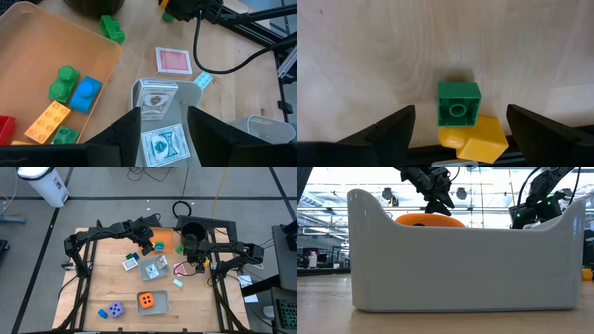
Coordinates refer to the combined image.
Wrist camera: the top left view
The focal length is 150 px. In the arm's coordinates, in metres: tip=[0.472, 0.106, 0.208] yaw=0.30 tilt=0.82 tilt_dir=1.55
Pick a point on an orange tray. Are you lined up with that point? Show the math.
Orange tray: at (28, 41)
Going straight down, the gripper lands at: (121, 136)
Gap right in the picture ≈ -0.194 m
Gap up in the picture ≈ 0.168 m
Picture right, in the arm's axes = (cos(yaw), sin(yaw)) = (cos(0.30), sin(0.30)) = (0.955, 0.296)
Picture up, in the arm's axes = (-sin(yaw), cos(yaw)) = (-0.296, 0.955)
Move = gap right · picture right + gap up · picture up = -0.194 · (0.955, 0.296) + 0.168 · (-0.296, 0.955) = (-0.235, 0.103) m
Target = tip + move = (0.472, 0.106) + (-0.235, 0.103) = (0.237, 0.209) m
Distance to move = √((-0.235)² + 0.103²) = 0.257 m
Lined up (within 0.02 m)? 0.257 ≥ 0.02, so no
